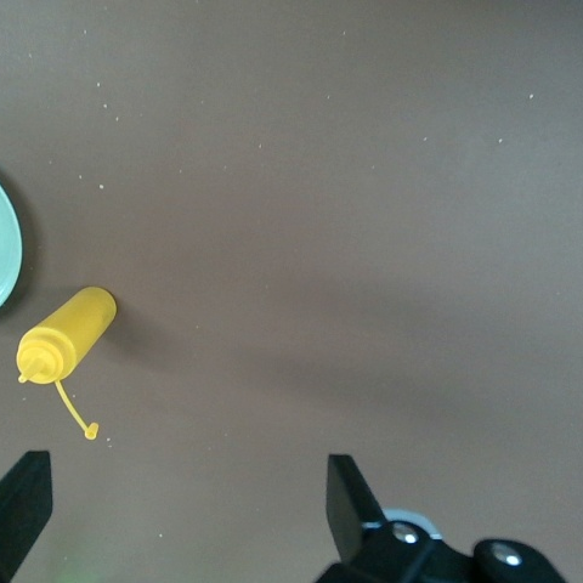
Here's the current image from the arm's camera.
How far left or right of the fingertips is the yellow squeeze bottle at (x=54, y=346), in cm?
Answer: 12.1 cm left, more or less.
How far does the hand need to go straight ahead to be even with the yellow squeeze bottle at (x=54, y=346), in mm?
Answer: 205 mm forward.
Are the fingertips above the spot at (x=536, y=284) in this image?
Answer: No.
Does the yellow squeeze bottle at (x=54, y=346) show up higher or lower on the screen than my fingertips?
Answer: The yellow squeeze bottle at (x=54, y=346) is higher in the picture.
